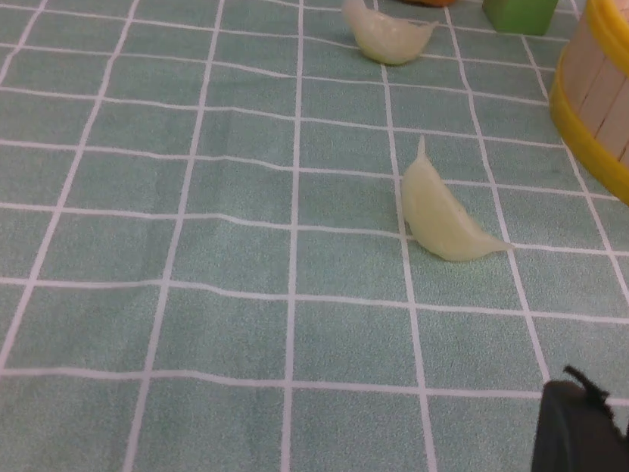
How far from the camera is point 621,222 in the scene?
0.319 meters

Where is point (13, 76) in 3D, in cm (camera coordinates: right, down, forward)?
(-14.7, -7.8, 34.7)

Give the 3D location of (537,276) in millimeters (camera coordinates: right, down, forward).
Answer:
(95, 17, 287)

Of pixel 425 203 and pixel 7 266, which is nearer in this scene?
pixel 7 266

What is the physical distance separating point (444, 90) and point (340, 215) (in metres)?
0.126

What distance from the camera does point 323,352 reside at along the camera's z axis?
0.247 m

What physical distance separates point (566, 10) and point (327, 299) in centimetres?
32.5

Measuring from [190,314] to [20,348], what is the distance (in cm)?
5.7

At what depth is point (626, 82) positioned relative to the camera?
31.5 centimetres

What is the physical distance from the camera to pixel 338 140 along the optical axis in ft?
1.113

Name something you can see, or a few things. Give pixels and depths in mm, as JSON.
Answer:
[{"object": "green cube", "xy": [522, 4], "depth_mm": 431}]

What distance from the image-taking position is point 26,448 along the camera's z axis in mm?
211

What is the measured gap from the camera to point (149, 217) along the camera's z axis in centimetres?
28.7

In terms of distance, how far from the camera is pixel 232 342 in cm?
24.6

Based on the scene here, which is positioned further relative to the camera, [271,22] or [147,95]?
[271,22]

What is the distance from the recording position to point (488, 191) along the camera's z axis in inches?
12.77

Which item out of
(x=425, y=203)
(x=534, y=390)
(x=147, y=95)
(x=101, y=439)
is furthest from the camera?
(x=147, y=95)

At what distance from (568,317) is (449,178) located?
3.57 inches
